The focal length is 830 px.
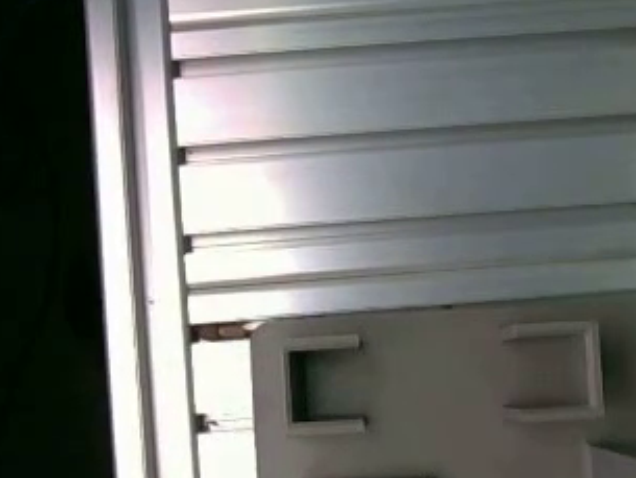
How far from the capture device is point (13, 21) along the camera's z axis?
126.3 centimetres

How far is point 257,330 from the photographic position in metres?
0.36

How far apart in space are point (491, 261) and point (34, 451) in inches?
38.75

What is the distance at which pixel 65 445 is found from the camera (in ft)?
3.85

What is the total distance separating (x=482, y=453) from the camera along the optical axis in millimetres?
348

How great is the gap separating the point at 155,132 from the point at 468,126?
0.14m

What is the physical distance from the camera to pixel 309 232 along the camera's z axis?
37.5cm

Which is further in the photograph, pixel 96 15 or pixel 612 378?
pixel 96 15

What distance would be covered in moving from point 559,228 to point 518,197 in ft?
0.08

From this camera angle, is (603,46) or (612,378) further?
(603,46)

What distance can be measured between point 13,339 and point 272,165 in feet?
3.07

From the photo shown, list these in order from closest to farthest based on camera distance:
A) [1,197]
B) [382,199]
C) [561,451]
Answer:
[561,451] → [382,199] → [1,197]

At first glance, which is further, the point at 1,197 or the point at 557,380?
the point at 1,197

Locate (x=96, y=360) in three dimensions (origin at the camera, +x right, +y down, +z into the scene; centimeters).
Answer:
(-31.7, 17.5, 118.8)

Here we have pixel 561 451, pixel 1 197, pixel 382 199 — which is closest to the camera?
pixel 561 451

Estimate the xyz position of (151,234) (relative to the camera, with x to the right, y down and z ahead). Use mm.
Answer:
(-75, -1, 377)

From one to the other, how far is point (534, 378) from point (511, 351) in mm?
15

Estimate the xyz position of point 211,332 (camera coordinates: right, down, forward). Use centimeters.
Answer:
(-4.7, 4.2, 37.0)

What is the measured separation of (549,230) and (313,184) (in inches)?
4.22

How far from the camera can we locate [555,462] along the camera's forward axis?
0.35 meters

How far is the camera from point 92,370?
46.69 inches

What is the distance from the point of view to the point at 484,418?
0.35 m

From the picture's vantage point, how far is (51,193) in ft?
4.01
